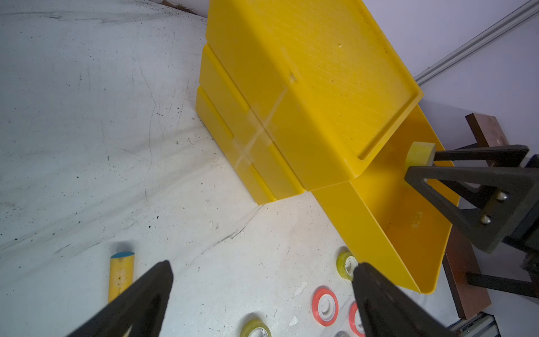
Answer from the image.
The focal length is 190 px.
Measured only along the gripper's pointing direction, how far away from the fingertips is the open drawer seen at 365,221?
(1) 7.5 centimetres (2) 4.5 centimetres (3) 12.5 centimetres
1

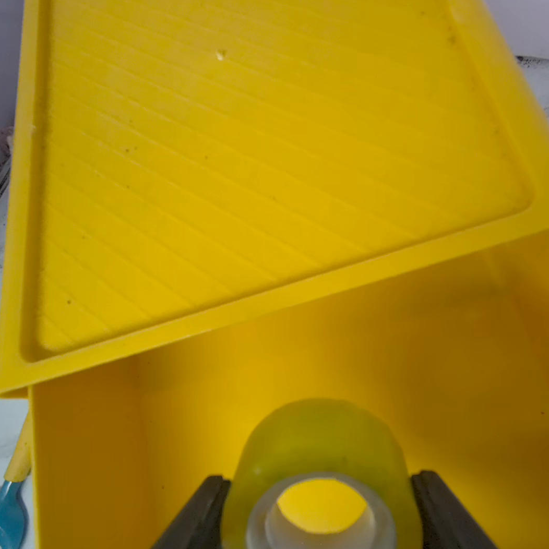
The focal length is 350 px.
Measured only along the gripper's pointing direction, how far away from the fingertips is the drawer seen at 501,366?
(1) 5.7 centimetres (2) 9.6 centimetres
1

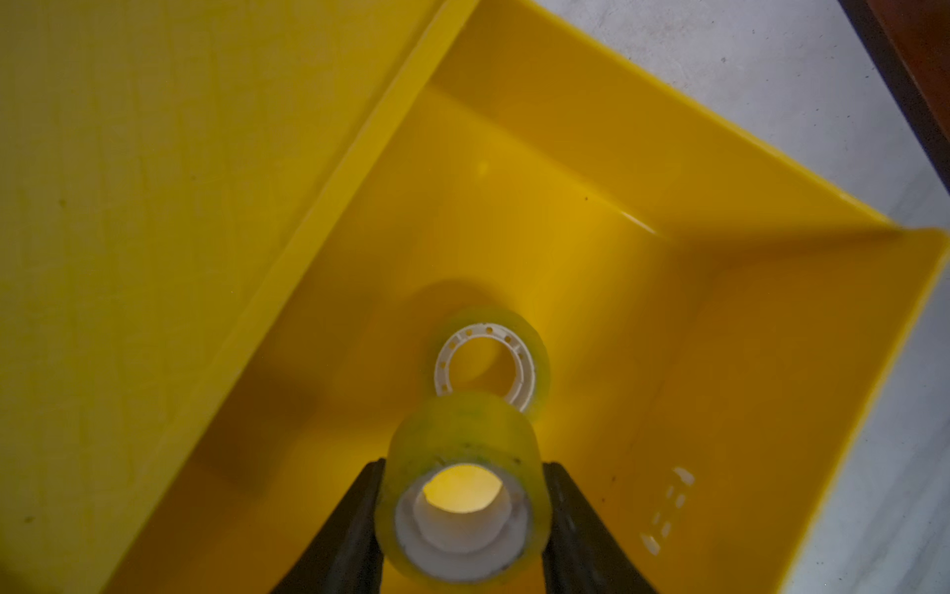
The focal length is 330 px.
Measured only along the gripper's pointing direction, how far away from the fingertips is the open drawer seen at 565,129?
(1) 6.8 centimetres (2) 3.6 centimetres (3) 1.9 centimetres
1

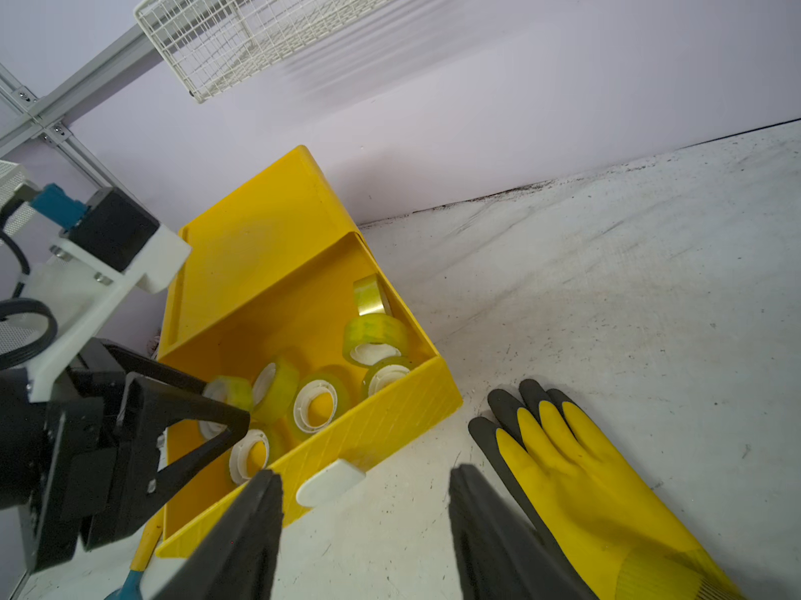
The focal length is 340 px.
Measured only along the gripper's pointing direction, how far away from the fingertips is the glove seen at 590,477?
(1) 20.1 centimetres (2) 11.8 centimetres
2

